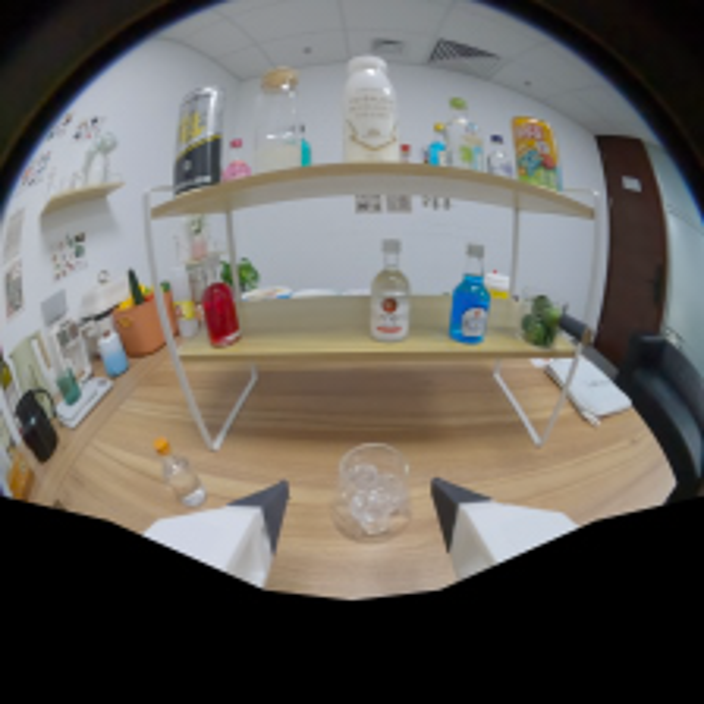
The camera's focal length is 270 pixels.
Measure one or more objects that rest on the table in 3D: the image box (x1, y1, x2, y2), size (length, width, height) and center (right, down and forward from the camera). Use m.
small bottle with orange cap: [154, 437, 207, 506], [0.040, 0.021, 0.098], [-0.192, 0.142, 0.240] m

